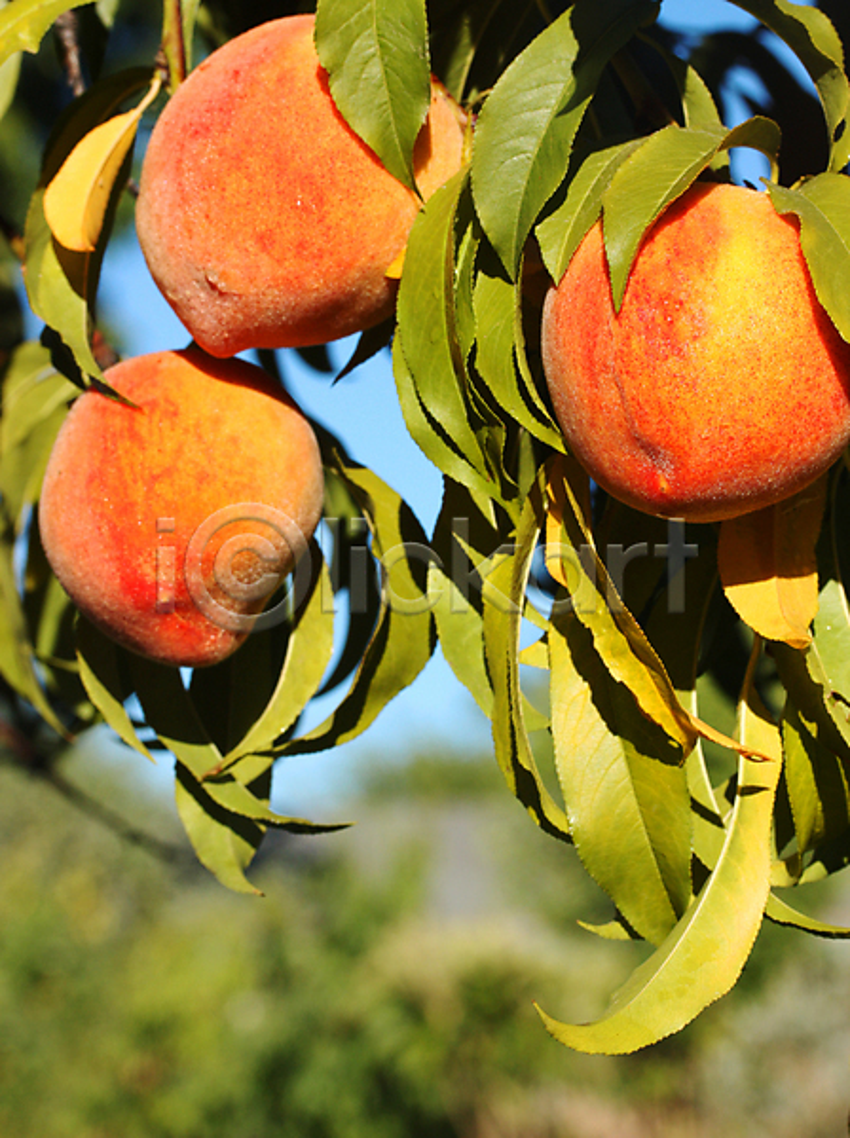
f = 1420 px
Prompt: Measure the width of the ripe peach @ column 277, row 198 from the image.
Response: 3 in.

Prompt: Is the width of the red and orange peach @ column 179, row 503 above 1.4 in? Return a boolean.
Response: True

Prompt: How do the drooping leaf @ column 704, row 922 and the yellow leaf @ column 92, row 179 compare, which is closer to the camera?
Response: The drooping leaf.

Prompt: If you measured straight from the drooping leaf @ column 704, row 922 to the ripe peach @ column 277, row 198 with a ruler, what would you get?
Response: 7 in.

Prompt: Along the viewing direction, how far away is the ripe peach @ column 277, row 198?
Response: 12 in.

